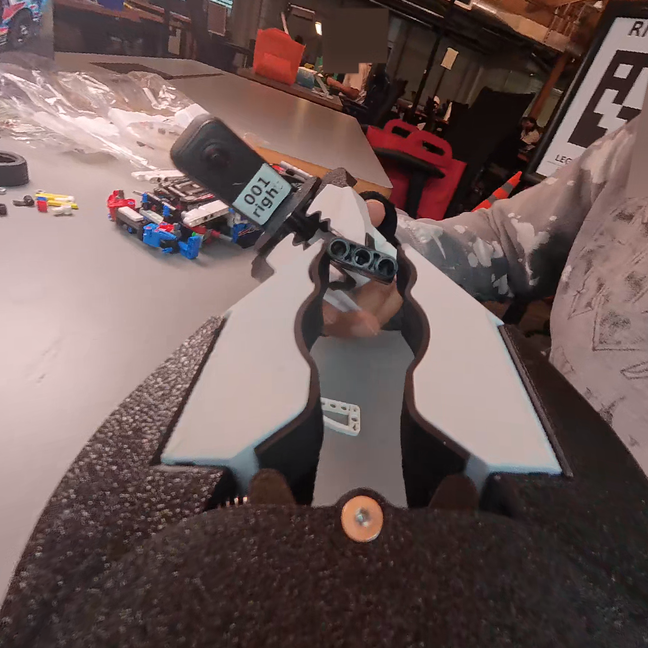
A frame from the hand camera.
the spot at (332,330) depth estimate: 0.252 meters.
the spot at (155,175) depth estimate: 0.391 meters.
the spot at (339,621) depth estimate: 0.047 meters.
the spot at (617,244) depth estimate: 0.247 meters.
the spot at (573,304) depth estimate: 0.271 meters.
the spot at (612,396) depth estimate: 0.216 meters.
